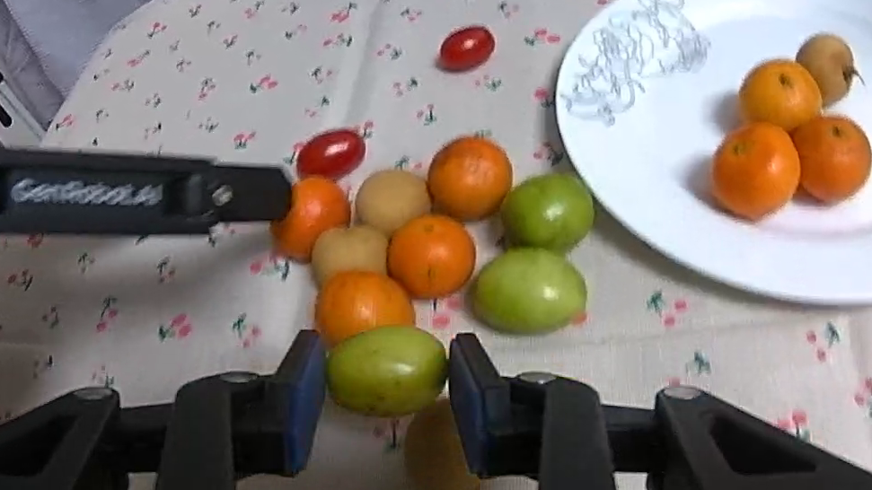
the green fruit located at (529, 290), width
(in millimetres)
Close to 36 millimetres.
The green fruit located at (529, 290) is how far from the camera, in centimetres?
I'd estimate 20.3 centimetres.
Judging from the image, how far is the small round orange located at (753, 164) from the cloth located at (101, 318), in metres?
Estimated: 0.271 metres.
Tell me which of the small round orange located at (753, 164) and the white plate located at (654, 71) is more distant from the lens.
The white plate is further.
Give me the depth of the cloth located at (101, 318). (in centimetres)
Maybe 28.0 centimetres.
